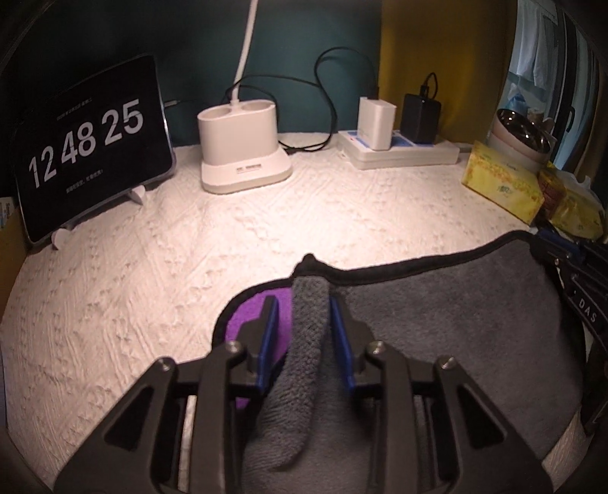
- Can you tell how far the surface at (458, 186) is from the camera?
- 0.248 metres
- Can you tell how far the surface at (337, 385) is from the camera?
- 0.101 metres
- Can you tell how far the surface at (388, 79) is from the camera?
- 0.267 metres
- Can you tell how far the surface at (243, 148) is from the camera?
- 0.239 metres
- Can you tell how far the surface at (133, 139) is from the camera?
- 0.200 metres
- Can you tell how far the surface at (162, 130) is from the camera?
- 0.215 metres
